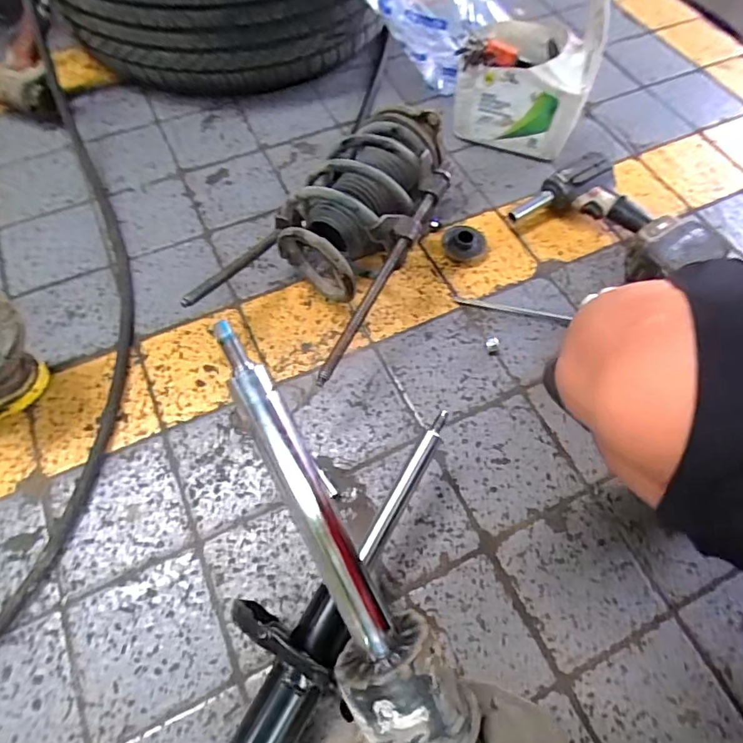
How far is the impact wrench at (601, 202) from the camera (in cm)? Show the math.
Edge pixels: (564, 167), (738, 258)
Physical span parallel to the image plane ~ 30.3 cm
Span in pixels = sqrt((738 - 564)**2 + (258 - 167)**2) = 196 px
Focal length ~ 490 px
Distance from the camera = focal length * physical span / span in pixels = 490 * 30.3 / 196 = 75.8 cm
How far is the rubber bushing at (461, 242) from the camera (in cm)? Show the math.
Edge pixels: (441, 244), (487, 244)
Physical span parallel to the image plane ~ 7.2 cm
Span in pixels = 487 - 441 = 46 px
Distance from the camera = focal length * physical span / span in pixels = 490 * 7.2 / 46 = 76.7 cm
